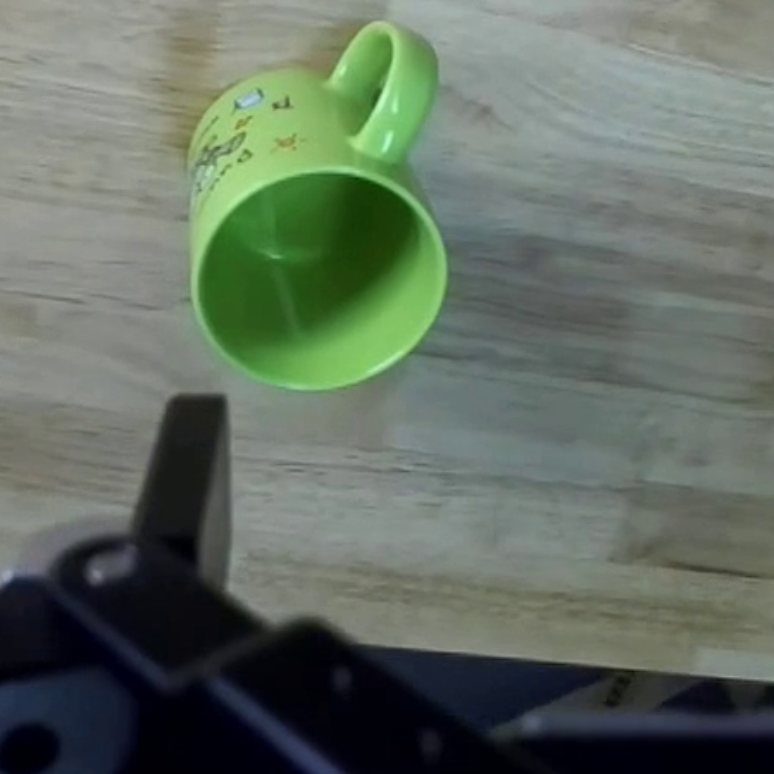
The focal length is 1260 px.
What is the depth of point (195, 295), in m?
0.414
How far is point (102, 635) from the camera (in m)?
0.106
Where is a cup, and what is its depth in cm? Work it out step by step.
Position in the image: (319, 271)
Endpoints: (308, 71), (323, 389)
Span in the image = sqrt((323 - 308)^2 + (389 - 71)^2) = 318 px
Physical span ≈ 11.8 cm
Distance from the camera = focal length * physical span / span in the image = 1260 * 11.8 / 318 = 46.8 cm
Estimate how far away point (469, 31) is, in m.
0.483
